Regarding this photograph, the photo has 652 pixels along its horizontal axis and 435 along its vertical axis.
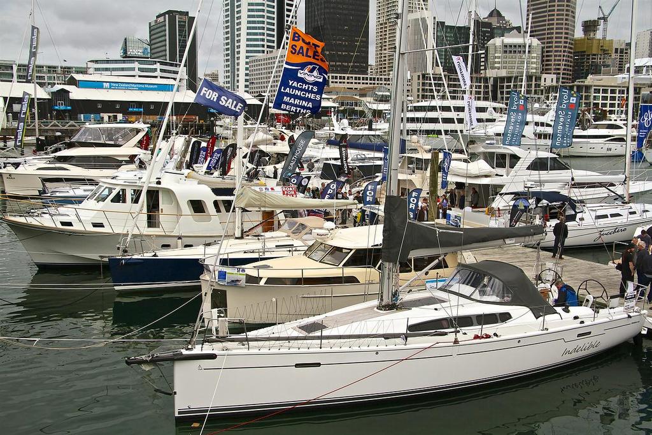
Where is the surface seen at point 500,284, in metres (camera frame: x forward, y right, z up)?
(12.02, 3.64, -1.39)

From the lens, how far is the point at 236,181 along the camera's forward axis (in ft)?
67.9

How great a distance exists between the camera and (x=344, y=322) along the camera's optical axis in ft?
37.1

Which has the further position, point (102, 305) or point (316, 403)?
point (102, 305)

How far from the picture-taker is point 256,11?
198ft

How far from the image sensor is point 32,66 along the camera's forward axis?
43.0 meters

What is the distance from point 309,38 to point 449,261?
6990 millimetres

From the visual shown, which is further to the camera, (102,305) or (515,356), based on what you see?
(102,305)

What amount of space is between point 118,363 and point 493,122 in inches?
2733

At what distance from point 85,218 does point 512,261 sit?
1482 centimetres

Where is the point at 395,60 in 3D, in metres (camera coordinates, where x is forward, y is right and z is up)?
(11.27, 1.36, 3.07)

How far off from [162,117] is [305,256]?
6318 cm

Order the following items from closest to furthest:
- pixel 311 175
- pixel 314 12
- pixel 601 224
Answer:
1. pixel 601 224
2. pixel 311 175
3. pixel 314 12

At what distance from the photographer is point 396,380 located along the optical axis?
10.5 m

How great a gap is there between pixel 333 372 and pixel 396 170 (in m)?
3.94

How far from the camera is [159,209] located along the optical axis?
20.6 m

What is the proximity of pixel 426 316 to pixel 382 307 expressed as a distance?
91cm

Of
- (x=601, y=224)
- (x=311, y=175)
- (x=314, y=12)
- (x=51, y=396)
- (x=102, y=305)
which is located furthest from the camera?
(x=314, y=12)

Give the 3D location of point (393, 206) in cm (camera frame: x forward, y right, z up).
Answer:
(1120, 131, 22)

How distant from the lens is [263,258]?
1697 centimetres

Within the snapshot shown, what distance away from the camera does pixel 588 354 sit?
1258 centimetres

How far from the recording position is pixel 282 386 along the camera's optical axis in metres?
10.0

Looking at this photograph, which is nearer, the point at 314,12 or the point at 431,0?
the point at 431,0
